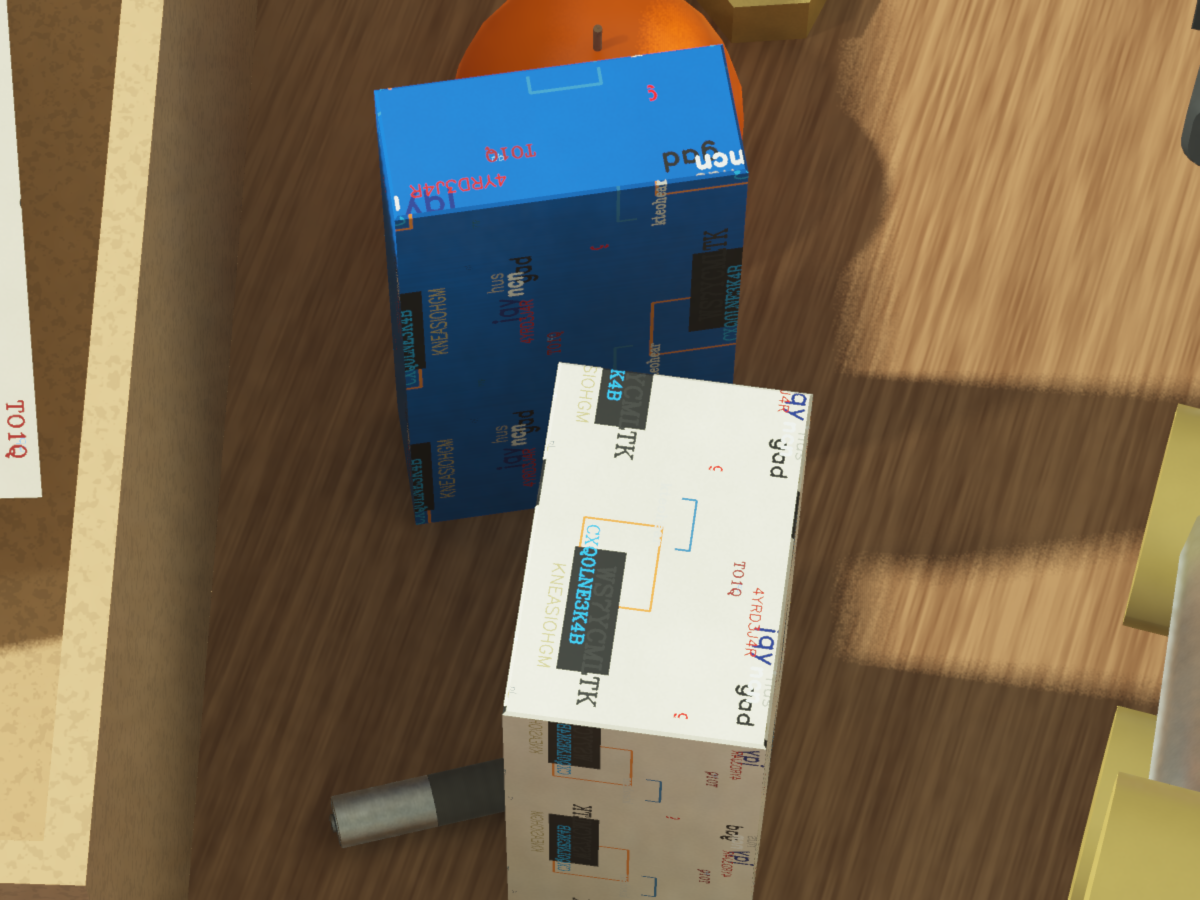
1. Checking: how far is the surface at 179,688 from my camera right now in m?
Approx. 1.171m
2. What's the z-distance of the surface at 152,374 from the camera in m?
Approx. 1.081m
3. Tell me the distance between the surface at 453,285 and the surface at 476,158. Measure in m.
Approx. 0.042m
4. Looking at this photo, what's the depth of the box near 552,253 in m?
Approx. 1.131m
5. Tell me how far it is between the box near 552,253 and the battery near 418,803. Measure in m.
Approx. 0.169m
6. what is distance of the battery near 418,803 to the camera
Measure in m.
Approx. 1.209m
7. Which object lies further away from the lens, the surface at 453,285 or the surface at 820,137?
The surface at 820,137
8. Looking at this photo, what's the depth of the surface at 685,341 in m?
Approx. 1.185m
